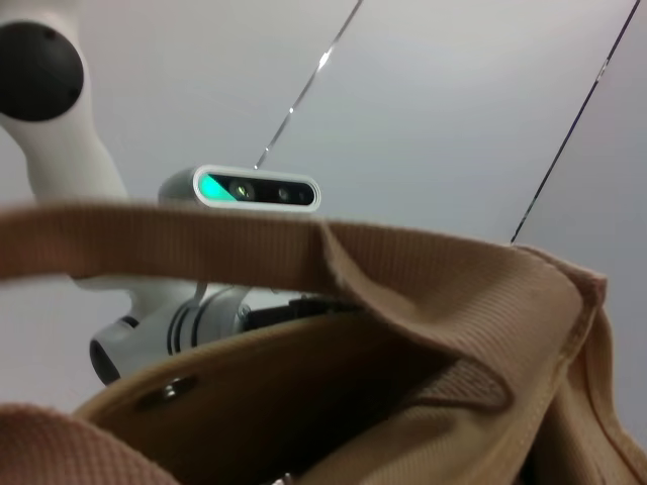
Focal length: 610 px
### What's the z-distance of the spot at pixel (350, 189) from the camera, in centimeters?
87 centimeters

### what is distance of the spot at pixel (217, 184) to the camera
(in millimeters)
330 millimeters

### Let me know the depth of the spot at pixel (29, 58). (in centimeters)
36 centimeters

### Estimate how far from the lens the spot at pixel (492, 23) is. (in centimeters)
94 centimeters

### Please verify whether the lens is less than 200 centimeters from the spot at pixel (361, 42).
yes

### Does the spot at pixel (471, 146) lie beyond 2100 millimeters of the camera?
no

